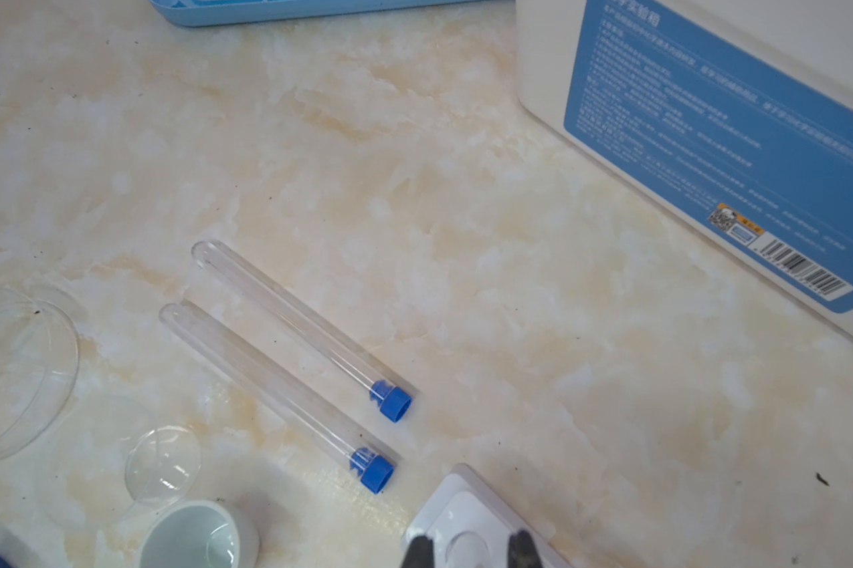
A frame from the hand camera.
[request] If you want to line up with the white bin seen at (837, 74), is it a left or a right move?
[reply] Right for the white bin seen at (837, 74).
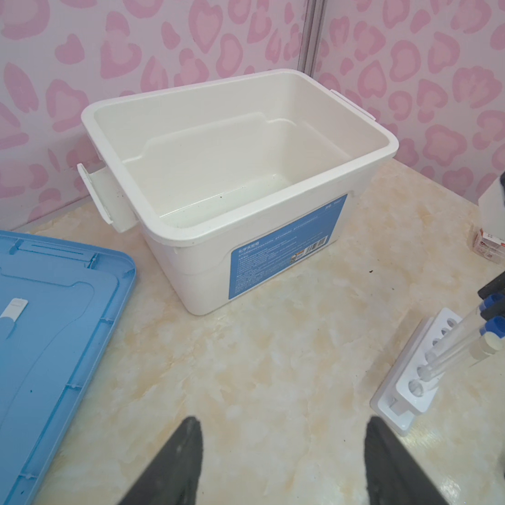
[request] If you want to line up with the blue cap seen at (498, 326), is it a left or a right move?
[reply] Right for the blue cap seen at (498, 326).
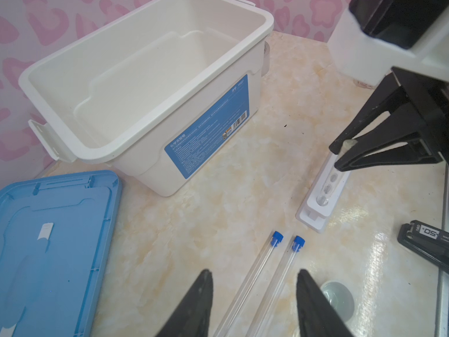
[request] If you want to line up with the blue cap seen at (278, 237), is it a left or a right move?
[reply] Right for the blue cap seen at (278, 237).
